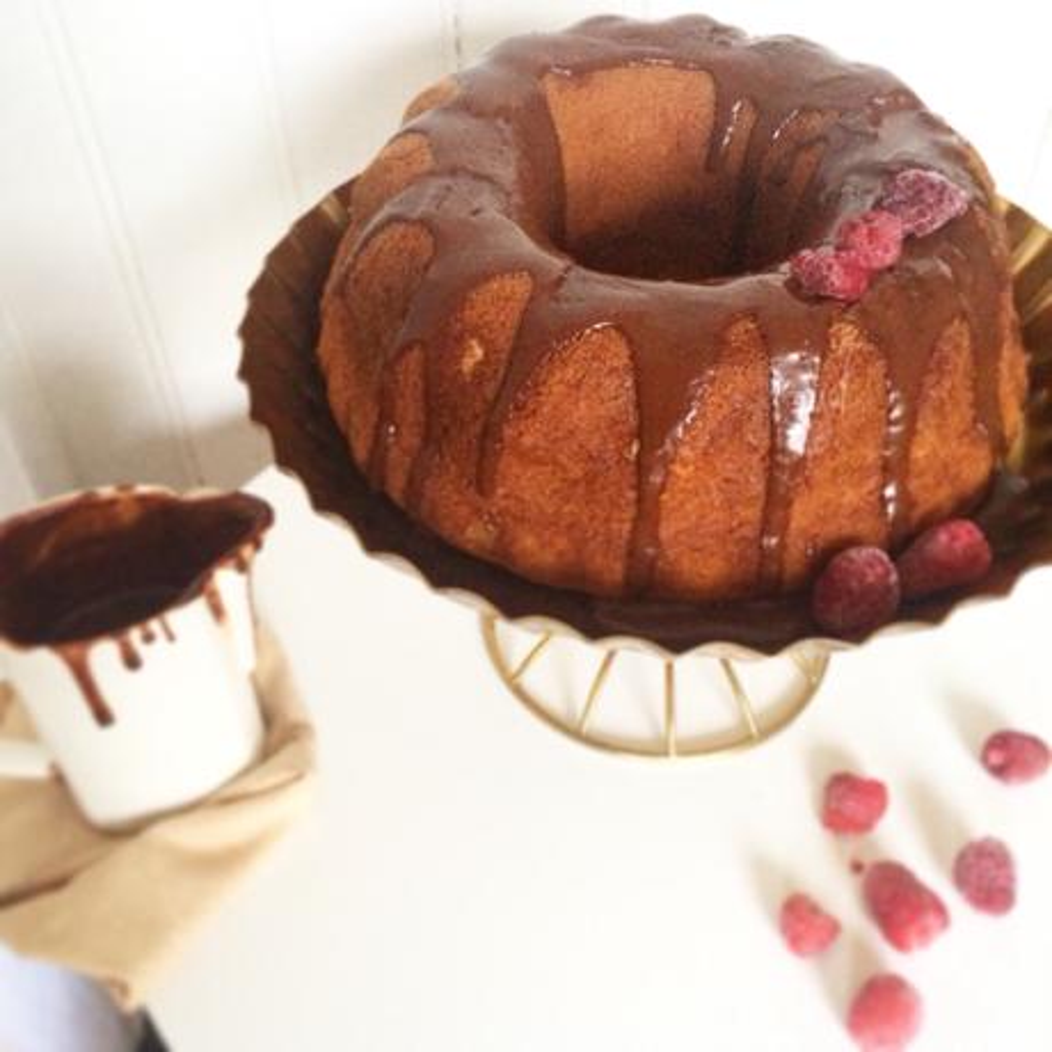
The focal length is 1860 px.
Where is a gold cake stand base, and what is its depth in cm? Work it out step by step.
Position in the image: (668, 723)
Edge pixels: (504, 682), (801, 710)
Span in pixels = √((801 − 504)² + (710 − 682)²) = 298 px
True span ≈ 11.1 cm
Distance = focal length × true span ÷ span in pixels = 1860 × 11.1 ÷ 298 = 69.3 cm
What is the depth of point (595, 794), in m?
0.669
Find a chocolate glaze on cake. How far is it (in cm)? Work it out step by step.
Position in the image: (728, 284)
Edge pixels: (351, 236), (1002, 284)
Span in pixels = √((1002 − 351)² + (284 − 236)²) = 653 px
True span ≈ 21.3 cm
Distance = focal length × true span ÷ span in pixels = 1860 × 21.3 ÷ 653 = 60.7 cm
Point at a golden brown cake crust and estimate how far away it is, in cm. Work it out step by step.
Position in the image: (662, 312)
Edge pixels: (332, 277), (1018, 353)
Span in pixels = √((1018 − 332)² + (353 − 277)²) = 690 px
True span ≈ 22.0 cm
Distance = focal length × true span ÷ span in pixels = 1860 × 22.0 ÷ 690 = 59.3 cm
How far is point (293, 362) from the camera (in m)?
0.660
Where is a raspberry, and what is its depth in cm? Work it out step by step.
Position in the image: (945, 559)
Edge pixels: (902, 582), (984, 538)
Span in pixels = √((984 − 902)² + (582 − 538)²) = 93 px
True span ≈ 2.9 cm
Distance = focal length × true span ÷ span in pixels = 1860 × 2.9 ÷ 93 = 58.0 cm
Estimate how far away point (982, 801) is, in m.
0.658
